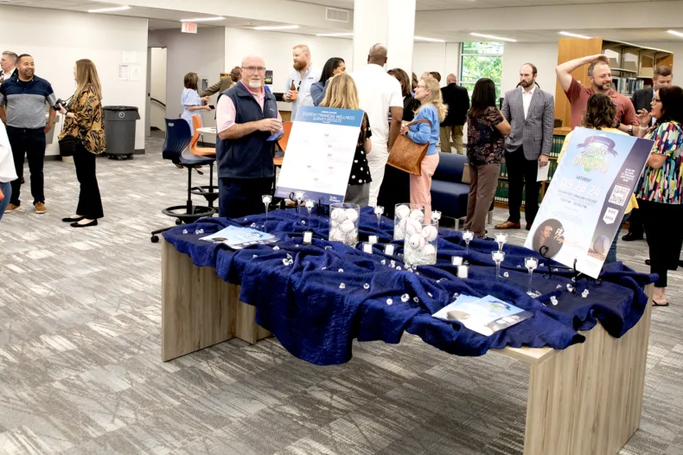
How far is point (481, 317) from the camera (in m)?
2.350
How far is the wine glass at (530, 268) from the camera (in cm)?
263.9
